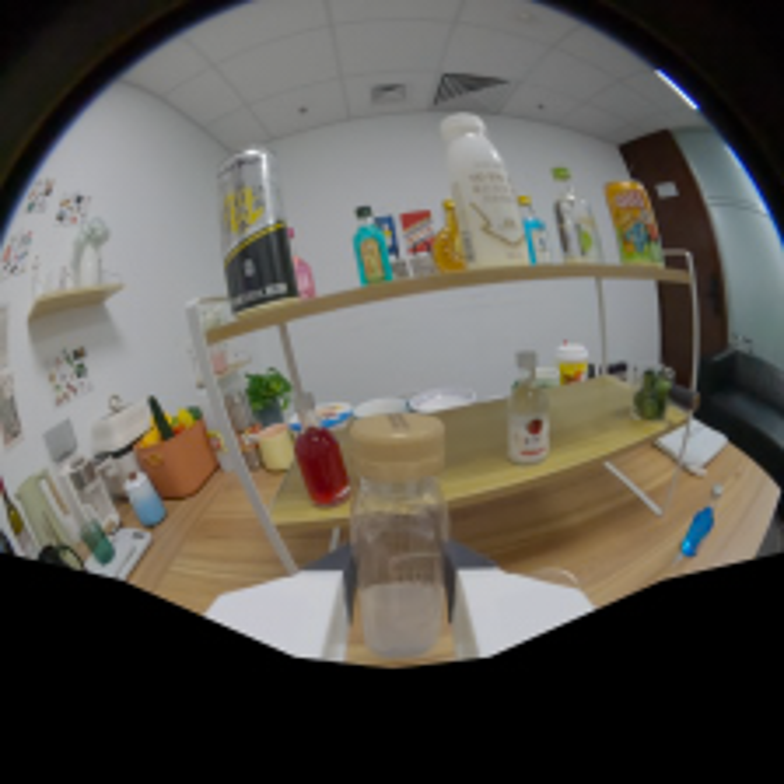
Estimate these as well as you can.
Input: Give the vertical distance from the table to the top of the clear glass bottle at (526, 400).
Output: 24.8 centimetres
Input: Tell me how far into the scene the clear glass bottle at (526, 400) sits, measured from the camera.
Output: 23.5 centimetres
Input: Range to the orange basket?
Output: 55.7 centimetres
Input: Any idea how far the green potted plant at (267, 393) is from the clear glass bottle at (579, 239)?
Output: 137.2 centimetres
